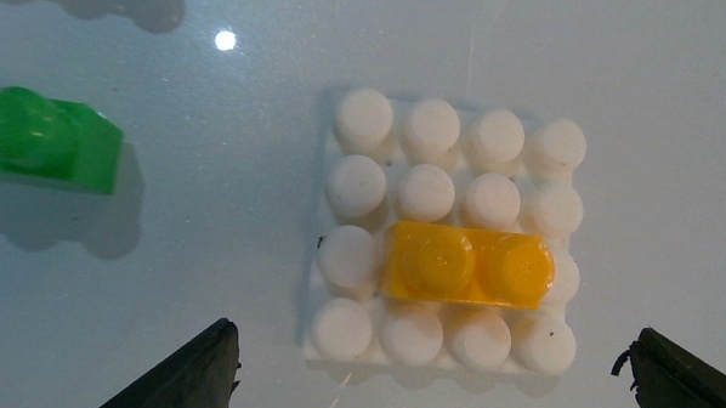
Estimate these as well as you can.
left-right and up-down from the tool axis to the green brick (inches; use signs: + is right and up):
-5.1, +0.5
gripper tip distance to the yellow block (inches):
3.4
